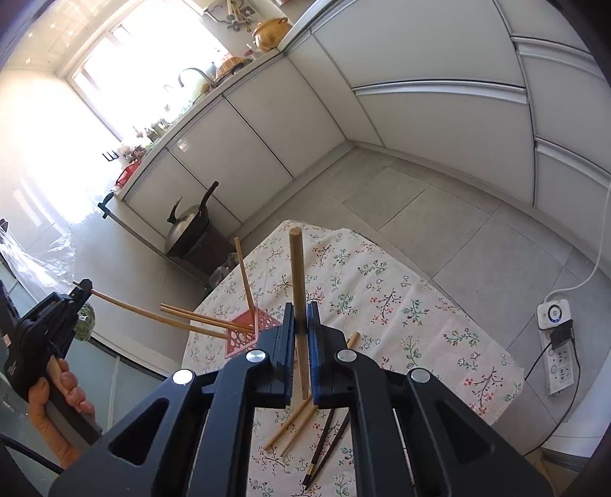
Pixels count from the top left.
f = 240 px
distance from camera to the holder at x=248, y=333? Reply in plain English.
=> 15.5 in or so.
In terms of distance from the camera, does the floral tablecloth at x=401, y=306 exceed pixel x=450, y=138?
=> No
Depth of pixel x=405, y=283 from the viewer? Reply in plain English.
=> It's roughly 13.7 in from the lens.
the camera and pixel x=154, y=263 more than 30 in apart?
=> Yes
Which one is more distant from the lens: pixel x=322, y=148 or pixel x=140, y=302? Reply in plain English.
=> Farther: pixel x=322, y=148
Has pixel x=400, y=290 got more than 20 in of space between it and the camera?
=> No
